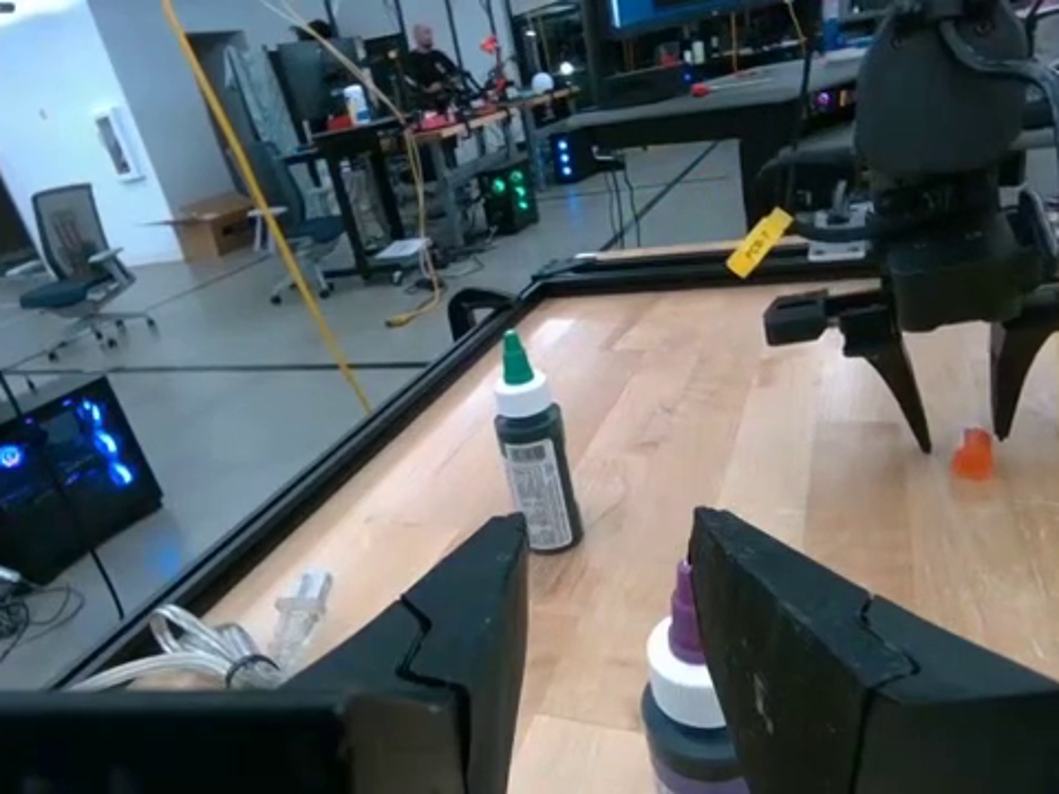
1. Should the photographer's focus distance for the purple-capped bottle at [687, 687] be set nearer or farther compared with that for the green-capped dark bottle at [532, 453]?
Nearer.
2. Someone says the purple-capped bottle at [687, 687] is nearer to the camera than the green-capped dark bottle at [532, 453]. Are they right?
Yes.
